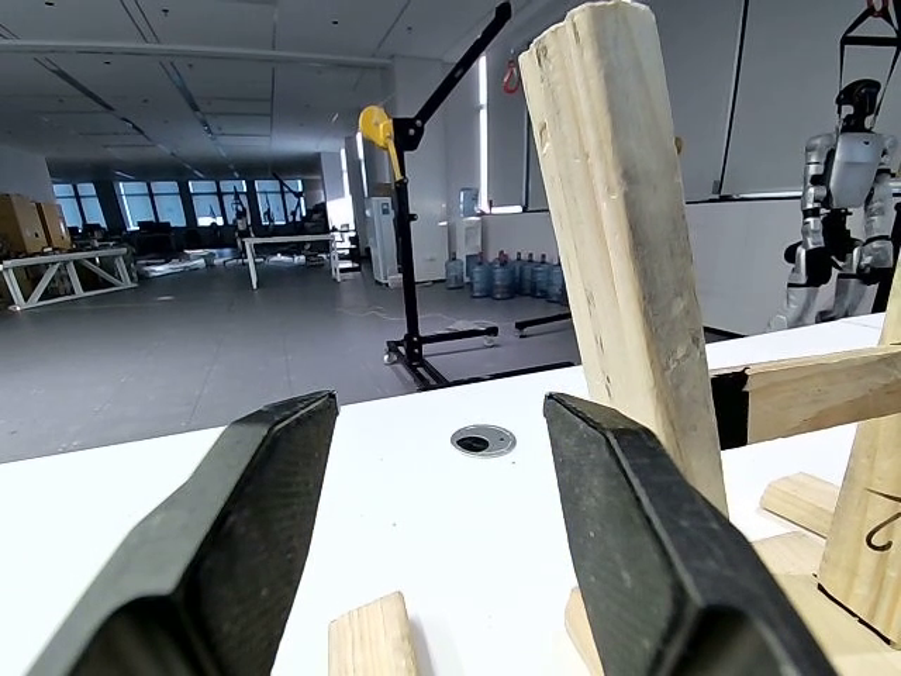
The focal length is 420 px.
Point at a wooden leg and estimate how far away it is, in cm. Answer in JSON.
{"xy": [593, 73], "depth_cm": 10.0}
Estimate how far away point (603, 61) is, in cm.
9.9
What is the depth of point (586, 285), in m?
0.126
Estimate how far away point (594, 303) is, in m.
0.125
